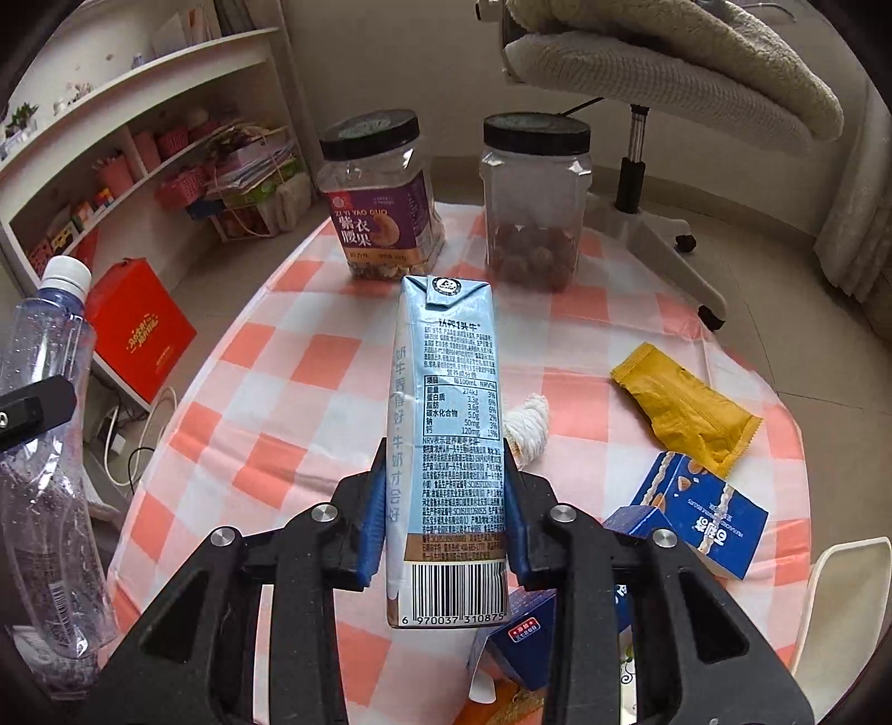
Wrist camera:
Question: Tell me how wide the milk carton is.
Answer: 3.4 cm

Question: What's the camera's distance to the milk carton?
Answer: 9.7 cm

